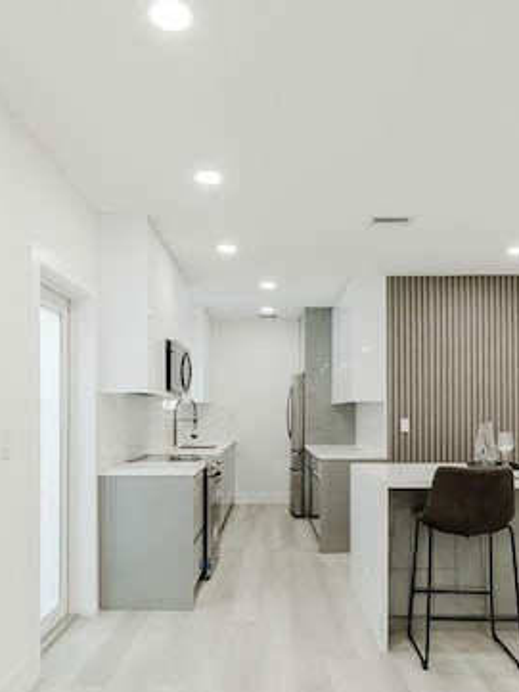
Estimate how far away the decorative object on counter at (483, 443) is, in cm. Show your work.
Edge pixels: (487, 420), (485, 464)
Physical size ≈ 27.6 cm
Apparent size = √((487 - 485)² + (464 - 420)²) = 44 px
Focal length ≈ 580 px
Depth = focal length · physical size / apparent size = 580 · 27.6 / 44 = 363.8 cm
